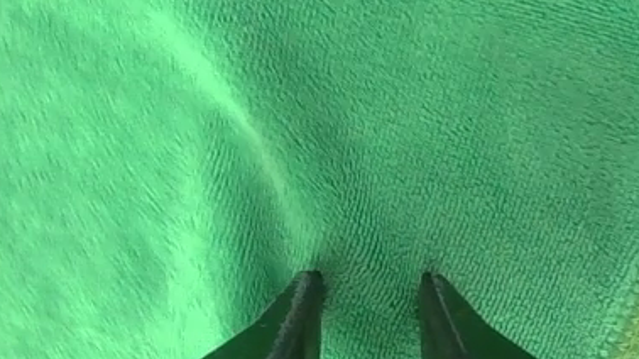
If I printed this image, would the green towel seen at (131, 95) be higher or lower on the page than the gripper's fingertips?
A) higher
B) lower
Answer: A) higher
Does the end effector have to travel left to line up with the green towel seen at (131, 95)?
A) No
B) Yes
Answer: B) Yes
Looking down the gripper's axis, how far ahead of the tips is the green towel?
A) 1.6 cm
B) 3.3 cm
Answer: B) 3.3 cm
